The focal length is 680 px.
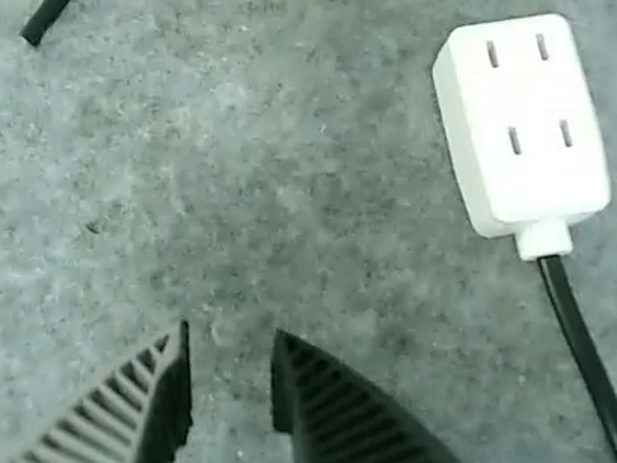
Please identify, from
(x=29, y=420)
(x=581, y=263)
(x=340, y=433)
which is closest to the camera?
(x=340, y=433)

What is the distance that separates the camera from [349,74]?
15.8 centimetres

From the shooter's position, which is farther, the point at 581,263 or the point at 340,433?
the point at 581,263

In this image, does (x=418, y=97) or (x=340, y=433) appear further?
(x=418, y=97)

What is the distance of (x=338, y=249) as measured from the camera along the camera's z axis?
153mm

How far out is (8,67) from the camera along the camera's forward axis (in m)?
0.148

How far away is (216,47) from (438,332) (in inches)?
3.18

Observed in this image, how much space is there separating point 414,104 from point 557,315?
0.056 meters

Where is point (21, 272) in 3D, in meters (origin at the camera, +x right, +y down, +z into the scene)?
(-0.062, 0.009, 0.143)

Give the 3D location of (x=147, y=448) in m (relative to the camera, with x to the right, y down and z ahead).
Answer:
(-0.021, 0.029, 0.091)

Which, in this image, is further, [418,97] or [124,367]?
[418,97]

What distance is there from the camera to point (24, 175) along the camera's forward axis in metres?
0.146

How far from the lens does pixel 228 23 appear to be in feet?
0.510

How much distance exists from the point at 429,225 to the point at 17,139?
0.093 m

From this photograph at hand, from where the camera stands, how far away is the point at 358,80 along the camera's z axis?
158 millimetres

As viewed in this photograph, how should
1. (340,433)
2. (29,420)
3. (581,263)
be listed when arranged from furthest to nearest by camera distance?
(581,263)
(29,420)
(340,433)

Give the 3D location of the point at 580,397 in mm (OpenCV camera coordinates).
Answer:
(59, 36, 156)

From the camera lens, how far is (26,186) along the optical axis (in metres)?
0.146

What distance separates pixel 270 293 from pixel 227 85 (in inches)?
1.89

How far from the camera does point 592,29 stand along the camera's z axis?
0.168 meters

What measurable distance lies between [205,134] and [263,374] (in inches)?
2.13

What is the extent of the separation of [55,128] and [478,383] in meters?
0.108

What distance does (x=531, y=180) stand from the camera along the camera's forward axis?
14.7cm
